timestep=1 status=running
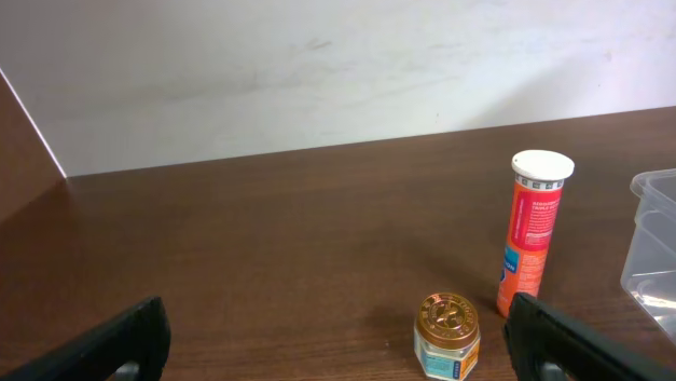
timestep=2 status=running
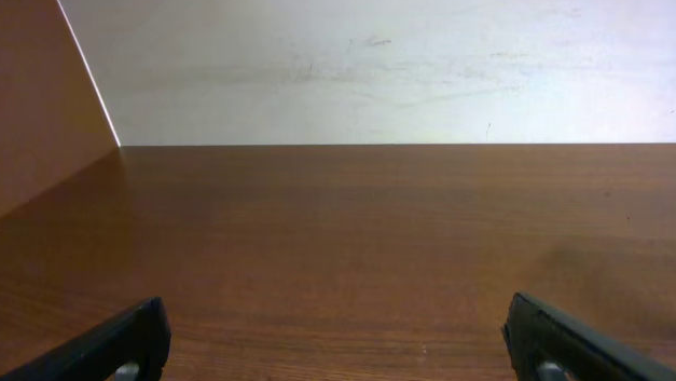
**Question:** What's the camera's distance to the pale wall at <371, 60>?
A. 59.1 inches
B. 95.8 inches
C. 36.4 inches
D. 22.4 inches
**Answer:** D

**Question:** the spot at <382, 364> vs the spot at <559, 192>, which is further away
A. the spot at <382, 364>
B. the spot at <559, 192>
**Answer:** B

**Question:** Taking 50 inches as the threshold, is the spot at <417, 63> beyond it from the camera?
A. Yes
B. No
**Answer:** B

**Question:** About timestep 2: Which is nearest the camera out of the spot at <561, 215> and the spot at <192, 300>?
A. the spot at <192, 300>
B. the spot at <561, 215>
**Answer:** A

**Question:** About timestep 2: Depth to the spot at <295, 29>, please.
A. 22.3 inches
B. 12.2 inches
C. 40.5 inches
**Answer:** A

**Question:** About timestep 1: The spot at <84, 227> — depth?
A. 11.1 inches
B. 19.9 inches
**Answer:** B

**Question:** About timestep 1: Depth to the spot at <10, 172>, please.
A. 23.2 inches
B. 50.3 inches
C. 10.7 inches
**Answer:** A

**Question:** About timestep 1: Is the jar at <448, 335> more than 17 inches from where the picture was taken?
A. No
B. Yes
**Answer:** A

